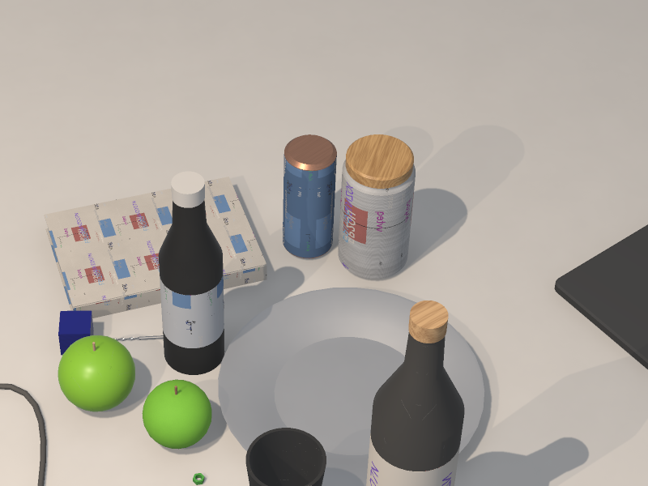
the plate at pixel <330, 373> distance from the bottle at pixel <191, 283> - 0.18 metres
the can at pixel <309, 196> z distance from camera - 1.68 metres
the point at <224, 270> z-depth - 1.71 metres
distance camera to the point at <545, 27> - 2.04 metres
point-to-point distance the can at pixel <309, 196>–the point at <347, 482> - 0.31 metres
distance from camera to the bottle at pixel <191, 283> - 1.54 metres
